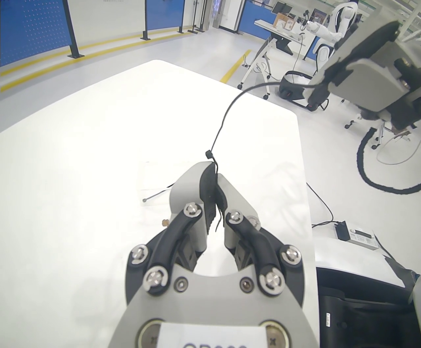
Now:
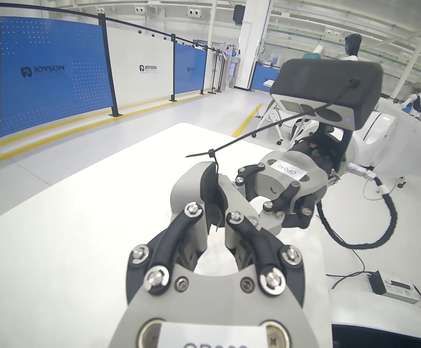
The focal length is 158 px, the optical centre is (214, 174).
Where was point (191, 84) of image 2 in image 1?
[168, 18]
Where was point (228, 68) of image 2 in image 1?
[212, 2]
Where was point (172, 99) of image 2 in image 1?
[144, 37]
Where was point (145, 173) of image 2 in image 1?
[115, 121]
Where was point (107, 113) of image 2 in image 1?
[65, 54]
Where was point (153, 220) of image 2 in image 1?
[129, 175]
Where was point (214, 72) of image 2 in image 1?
[195, 6]
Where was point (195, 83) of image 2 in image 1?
[173, 18]
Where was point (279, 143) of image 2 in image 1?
[265, 97]
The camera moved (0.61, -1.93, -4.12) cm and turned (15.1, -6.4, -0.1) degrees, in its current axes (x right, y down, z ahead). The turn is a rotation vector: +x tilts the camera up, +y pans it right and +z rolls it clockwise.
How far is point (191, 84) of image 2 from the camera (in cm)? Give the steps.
In image 1: (168, 18)
Lens distortion: too large to triangulate
Estimated depth ≈ 357.7 cm
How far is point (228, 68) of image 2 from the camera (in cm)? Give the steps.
In image 1: (212, 2)
Lens distortion: too large to triangulate
Estimated depth ≈ 475.6 cm
